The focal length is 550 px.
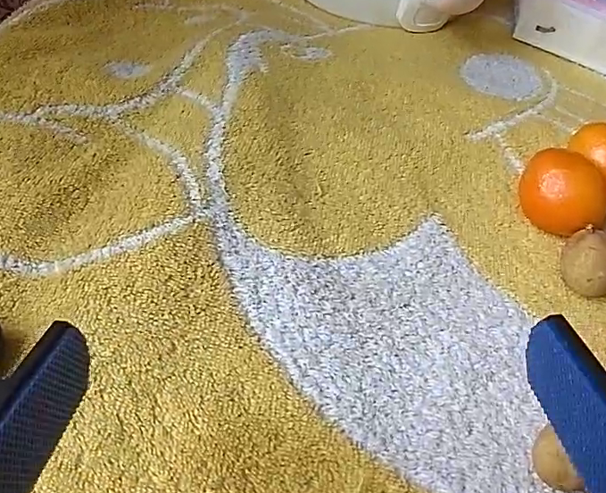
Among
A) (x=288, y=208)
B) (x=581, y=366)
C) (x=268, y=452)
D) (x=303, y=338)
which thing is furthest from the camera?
(x=288, y=208)

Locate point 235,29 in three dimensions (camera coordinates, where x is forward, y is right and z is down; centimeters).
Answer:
(29.4, -3.9, -12.3)

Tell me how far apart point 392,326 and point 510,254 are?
0.067 meters

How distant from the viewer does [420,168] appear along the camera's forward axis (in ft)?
0.802

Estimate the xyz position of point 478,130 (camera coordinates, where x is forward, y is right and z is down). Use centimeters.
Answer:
(26.6, 9.0, -5.7)

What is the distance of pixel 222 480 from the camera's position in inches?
5.77

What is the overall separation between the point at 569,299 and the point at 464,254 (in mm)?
49

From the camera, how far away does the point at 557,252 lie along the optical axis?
0.223 metres

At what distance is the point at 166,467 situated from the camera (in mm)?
146

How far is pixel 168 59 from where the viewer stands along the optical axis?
27.0 centimetres

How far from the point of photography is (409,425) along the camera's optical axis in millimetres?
166

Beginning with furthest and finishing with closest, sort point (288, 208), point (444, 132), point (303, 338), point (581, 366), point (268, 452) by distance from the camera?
point (444, 132)
point (288, 208)
point (303, 338)
point (268, 452)
point (581, 366)

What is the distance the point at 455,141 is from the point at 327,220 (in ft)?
0.282

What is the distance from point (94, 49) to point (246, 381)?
203mm

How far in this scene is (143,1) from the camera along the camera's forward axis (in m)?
0.316

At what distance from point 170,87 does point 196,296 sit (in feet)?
0.399

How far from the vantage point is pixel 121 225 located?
0.199 meters

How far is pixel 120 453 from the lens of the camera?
146 millimetres

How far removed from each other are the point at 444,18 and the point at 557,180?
0.177 metres

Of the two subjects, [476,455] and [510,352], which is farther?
[510,352]

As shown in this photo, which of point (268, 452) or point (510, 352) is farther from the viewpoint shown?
point (510, 352)

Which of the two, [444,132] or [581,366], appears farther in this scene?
[444,132]

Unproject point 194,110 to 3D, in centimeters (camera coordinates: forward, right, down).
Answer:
(24.3, -5.0, -6.2)
